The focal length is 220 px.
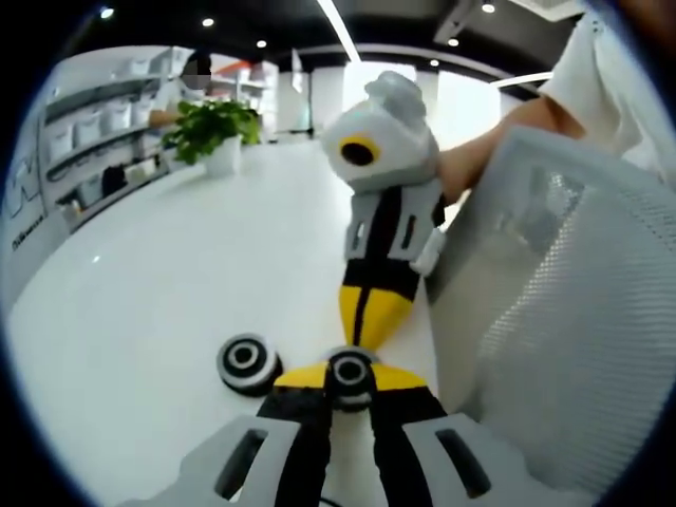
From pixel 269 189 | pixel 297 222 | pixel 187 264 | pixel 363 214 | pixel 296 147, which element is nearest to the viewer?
pixel 363 214

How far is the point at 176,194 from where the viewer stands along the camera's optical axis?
519 millimetres

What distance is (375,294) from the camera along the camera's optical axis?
14.1 cm

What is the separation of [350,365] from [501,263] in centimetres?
14.5

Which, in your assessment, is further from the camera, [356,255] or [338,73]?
[338,73]

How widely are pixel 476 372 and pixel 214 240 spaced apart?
0.342 metres

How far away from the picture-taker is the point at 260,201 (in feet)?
1.348

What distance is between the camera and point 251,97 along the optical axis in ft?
9.441

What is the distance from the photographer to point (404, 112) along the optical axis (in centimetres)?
11.9

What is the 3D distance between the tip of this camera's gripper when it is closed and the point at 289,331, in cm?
6.9

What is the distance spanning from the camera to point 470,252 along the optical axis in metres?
0.196

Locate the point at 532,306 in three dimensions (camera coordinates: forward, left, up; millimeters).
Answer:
(114, -131, -33)

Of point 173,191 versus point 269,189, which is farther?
point 173,191

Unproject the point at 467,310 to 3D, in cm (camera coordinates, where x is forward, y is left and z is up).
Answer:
(17.3, -10.8, -4.5)

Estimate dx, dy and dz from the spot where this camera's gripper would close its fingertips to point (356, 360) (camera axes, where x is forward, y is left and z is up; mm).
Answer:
(8, -3, -2)

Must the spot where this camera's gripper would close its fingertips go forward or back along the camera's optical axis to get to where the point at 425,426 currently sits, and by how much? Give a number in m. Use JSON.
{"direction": "back", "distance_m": 0.063}

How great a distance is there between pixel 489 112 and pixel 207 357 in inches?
226.54

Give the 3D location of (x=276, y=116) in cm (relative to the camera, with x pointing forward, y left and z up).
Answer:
(400.4, 148.3, 307.7)

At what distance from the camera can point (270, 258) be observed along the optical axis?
0.816 ft

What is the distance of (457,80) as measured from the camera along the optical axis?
3267 mm

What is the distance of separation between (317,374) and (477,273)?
164 millimetres

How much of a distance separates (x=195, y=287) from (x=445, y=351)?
0.819ft

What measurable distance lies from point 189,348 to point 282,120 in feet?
16.863

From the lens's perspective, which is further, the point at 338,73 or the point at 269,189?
the point at 338,73

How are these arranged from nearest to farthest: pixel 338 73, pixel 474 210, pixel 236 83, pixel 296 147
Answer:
pixel 474 210, pixel 296 147, pixel 236 83, pixel 338 73

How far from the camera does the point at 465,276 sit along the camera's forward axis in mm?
193

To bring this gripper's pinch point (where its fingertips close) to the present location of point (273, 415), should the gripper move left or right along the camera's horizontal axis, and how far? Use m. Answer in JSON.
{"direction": "left", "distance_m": 0.028}
